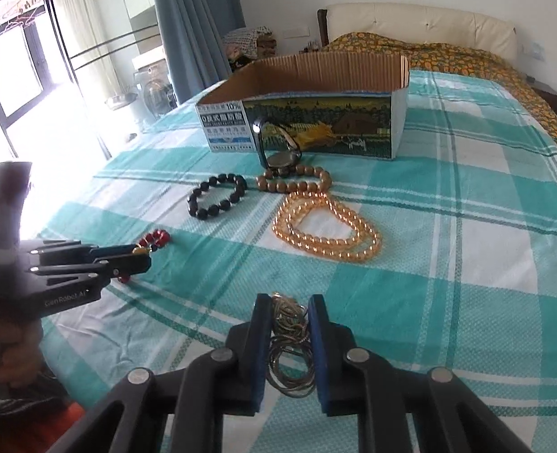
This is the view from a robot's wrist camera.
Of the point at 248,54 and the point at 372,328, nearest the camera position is the point at 372,328.
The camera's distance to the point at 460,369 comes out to 13.0 cm.
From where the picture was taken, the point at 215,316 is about 20.3 cm away.
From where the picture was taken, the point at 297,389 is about 10.6 cm away.
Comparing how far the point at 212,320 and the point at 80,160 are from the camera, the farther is the point at 80,160.
